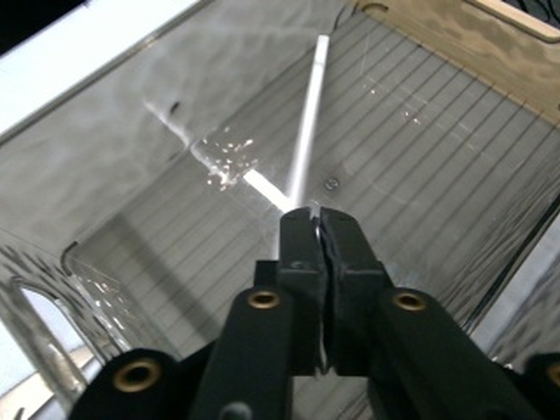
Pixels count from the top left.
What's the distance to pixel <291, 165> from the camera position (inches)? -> 8.2
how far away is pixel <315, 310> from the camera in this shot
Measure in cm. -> 8.0
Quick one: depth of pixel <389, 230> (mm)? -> 193
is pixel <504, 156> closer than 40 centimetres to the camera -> Yes.
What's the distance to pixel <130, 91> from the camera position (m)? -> 0.163
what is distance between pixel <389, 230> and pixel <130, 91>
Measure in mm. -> 138
